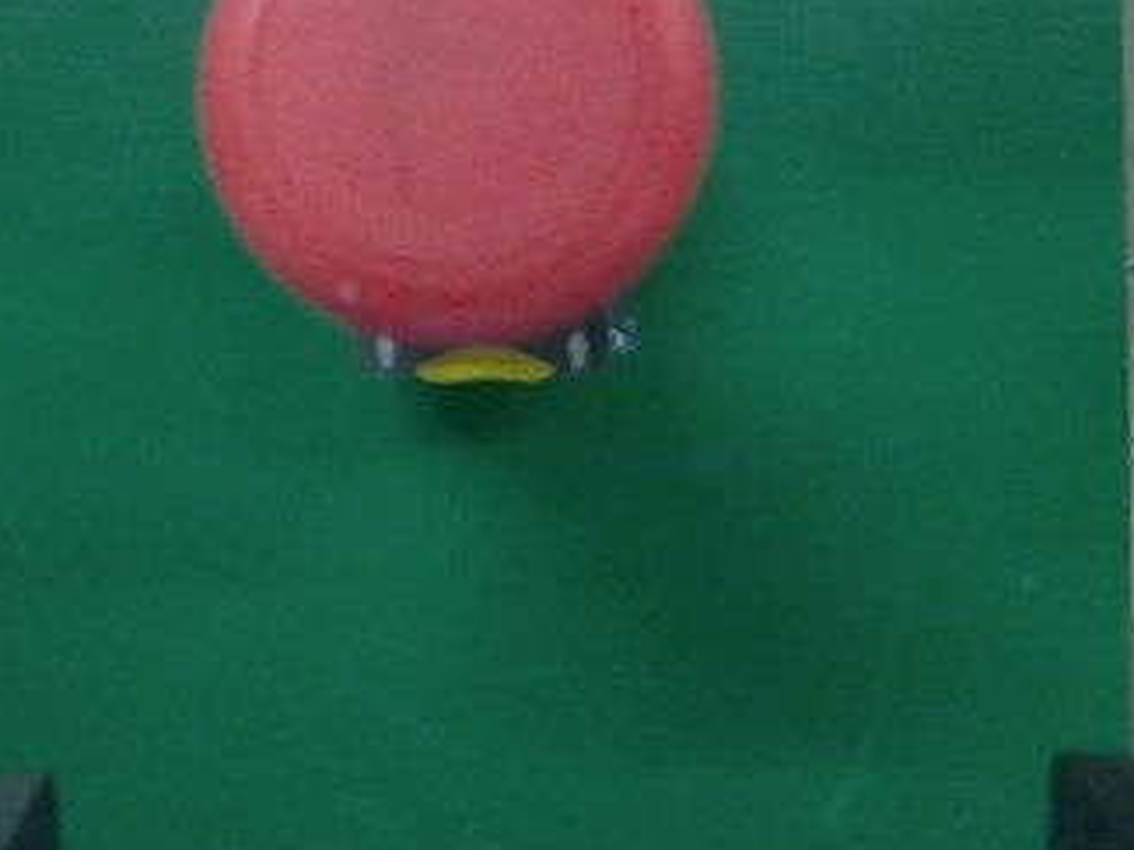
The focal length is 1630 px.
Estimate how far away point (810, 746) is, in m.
0.18
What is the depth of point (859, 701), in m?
0.18
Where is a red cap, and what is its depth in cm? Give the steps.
Position in the image: (460, 82)
Opposite edges: (201, 90), (715, 90)
Apparent size = 715 - 201 = 514 px
True size ≈ 4.6 cm
Depth = focal length × true size / apparent size = 1630 × 4.6 / 514 = 14.6 cm
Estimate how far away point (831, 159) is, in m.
0.19
